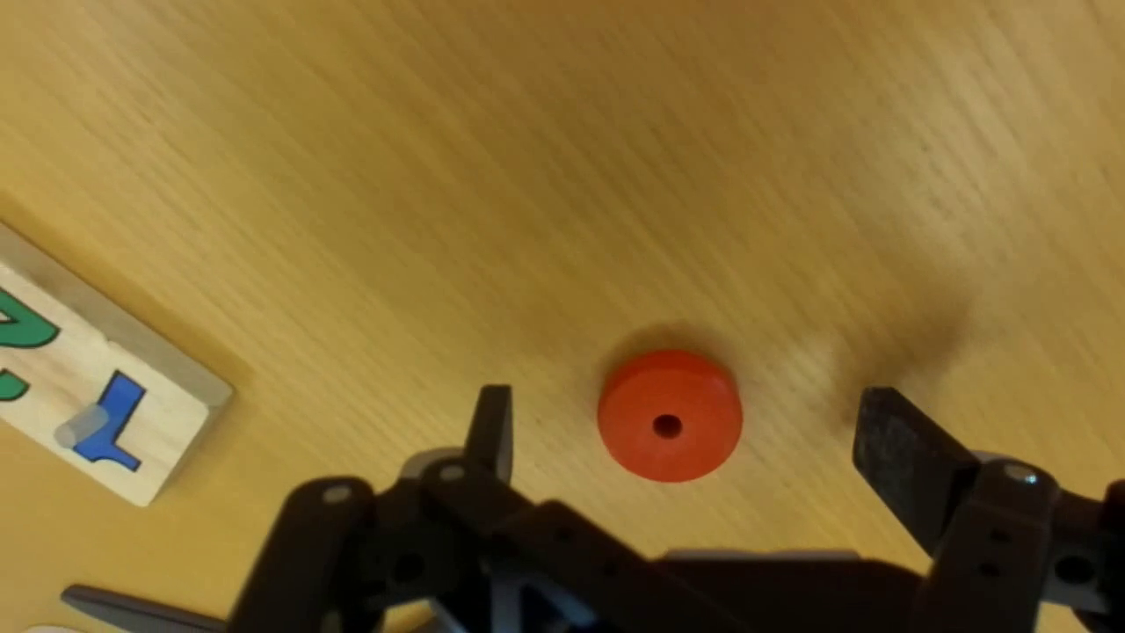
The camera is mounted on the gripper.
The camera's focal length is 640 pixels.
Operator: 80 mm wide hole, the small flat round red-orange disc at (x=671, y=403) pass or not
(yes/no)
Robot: Yes.
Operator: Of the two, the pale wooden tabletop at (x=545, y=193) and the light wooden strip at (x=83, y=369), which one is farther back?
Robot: light wooden strip
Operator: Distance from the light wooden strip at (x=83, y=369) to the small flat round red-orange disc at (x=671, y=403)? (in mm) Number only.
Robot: 165
